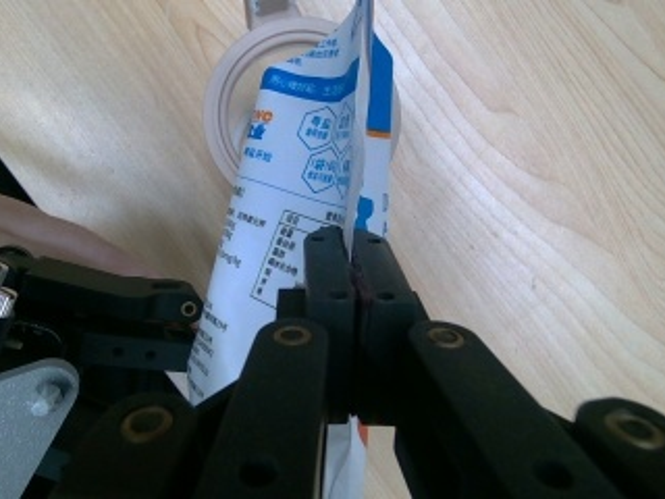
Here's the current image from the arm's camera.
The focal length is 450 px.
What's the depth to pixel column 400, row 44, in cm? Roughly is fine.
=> 28 cm
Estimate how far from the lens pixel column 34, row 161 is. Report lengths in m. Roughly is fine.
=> 0.25 m
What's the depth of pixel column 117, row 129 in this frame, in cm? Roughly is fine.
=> 26 cm
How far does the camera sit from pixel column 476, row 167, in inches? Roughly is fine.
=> 11 in
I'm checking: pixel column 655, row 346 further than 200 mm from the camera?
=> Yes
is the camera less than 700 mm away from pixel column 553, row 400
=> Yes
